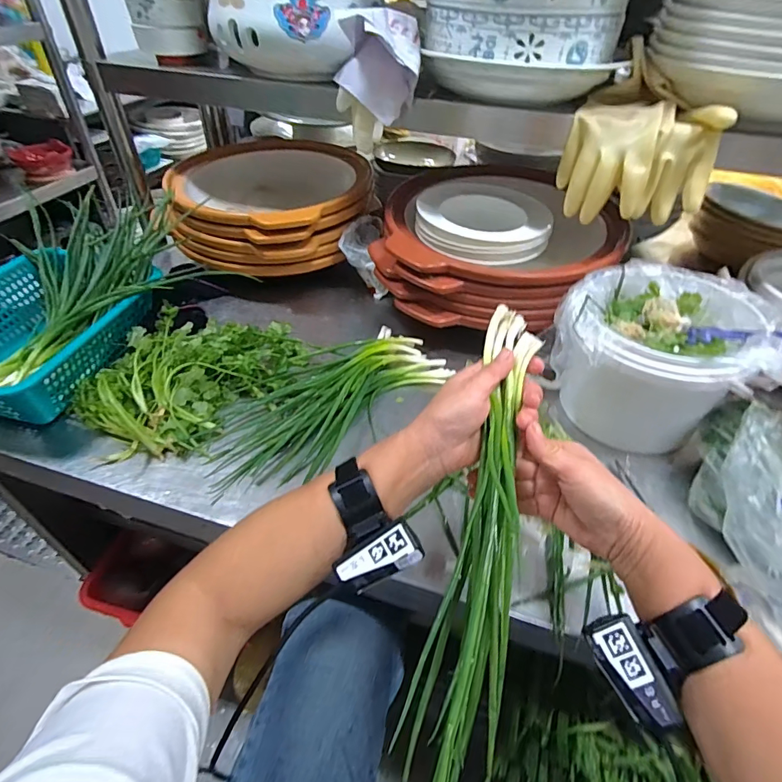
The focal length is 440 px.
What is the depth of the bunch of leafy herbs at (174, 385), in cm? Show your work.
Endpoints: (112, 463), (274, 323)
Actual span ≈ 28.9 cm
Span in the image = sqrt((274 - 112)^2 + (463 - 323)^2) = 214 px
Distance from the camera = focal length * actual span / span in the image = 440 * 28.9 / 214 = 59.4 cm
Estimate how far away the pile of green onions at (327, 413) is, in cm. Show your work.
Endpoints: (211, 491), (422, 351)
Actual span ≈ 34.2 cm
Span in the image = sqrt((422 - 211)^2 + (491 - 351)^2) = 253 px
Distance from the camera = focal length * actual span / span in the image = 440 * 34.2 / 253 = 59.5 cm
